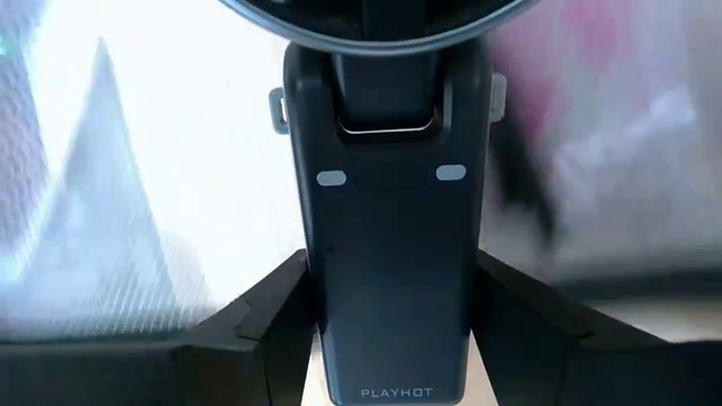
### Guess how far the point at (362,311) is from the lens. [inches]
3.4

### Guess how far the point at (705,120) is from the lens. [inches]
3.6

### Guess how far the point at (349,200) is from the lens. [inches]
3.0

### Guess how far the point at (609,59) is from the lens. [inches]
4.0

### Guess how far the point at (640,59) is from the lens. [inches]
3.9

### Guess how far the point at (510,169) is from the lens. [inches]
4.8

